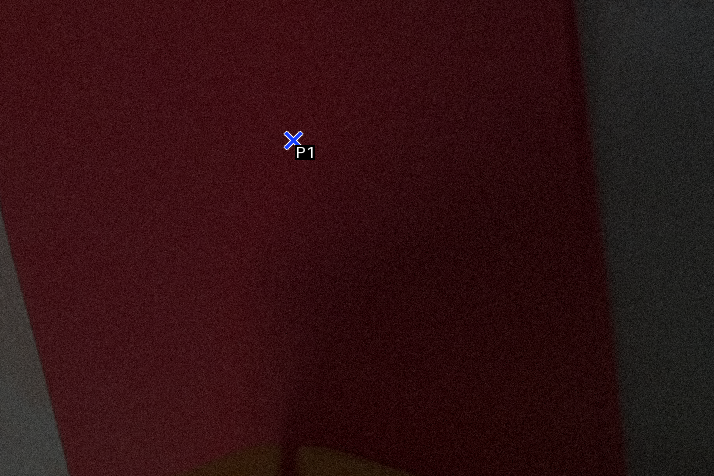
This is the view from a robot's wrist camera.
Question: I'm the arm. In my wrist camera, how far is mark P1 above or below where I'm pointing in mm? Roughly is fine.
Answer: 50 millimeters up

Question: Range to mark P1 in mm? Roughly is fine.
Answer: 78 millimeters

